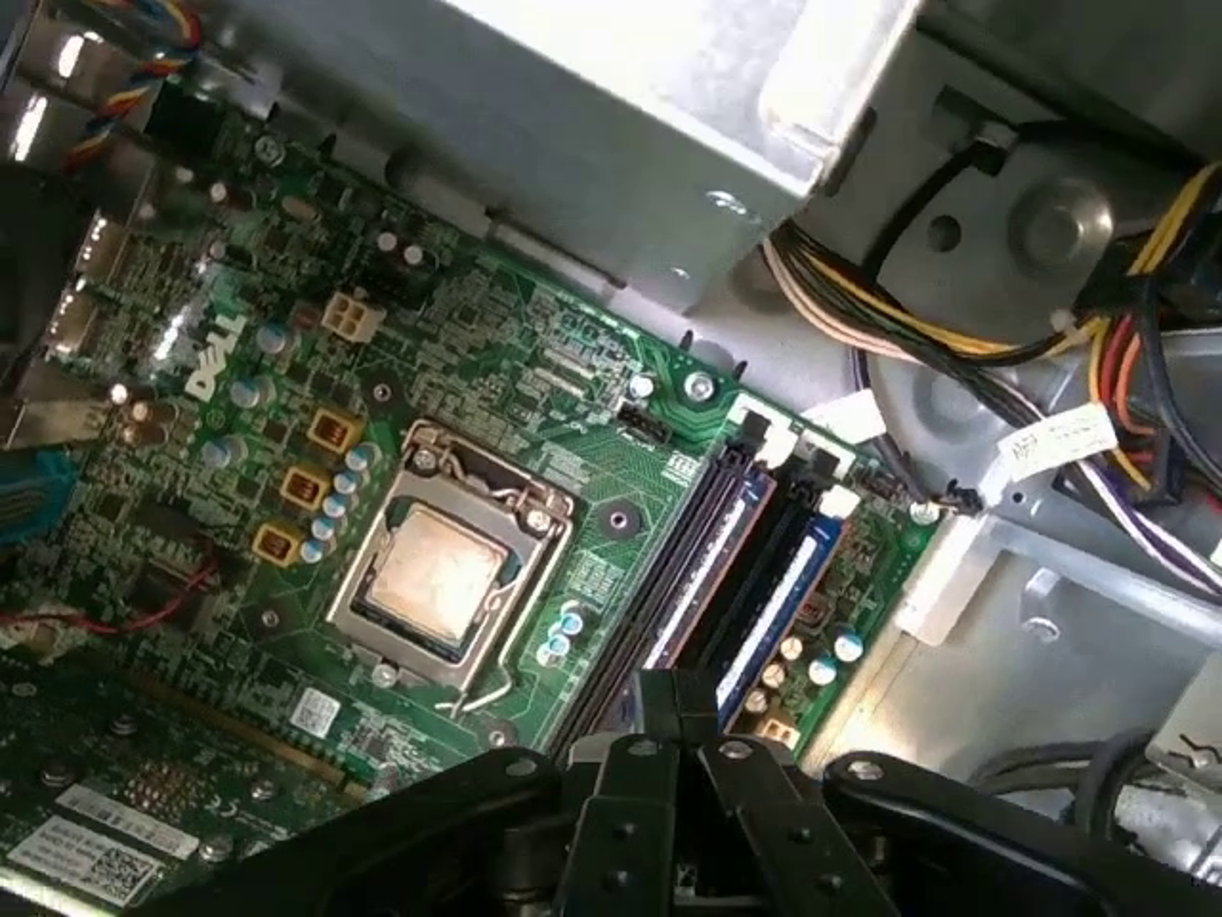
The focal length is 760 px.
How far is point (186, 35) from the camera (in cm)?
14.4
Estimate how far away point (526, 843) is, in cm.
10.1
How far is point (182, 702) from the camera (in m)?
0.218
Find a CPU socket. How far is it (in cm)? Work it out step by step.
Location: (468, 535)
Edge pixels: (399, 664), (502, 459)
Span in the image = √((502 − 399)² + (664 − 459)²) = 229 px
Physical span ≈ 6.6 cm
Distance from the camera = focal length × physical span / span in the image = 760 × 6.6 / 229 = 21.9 cm
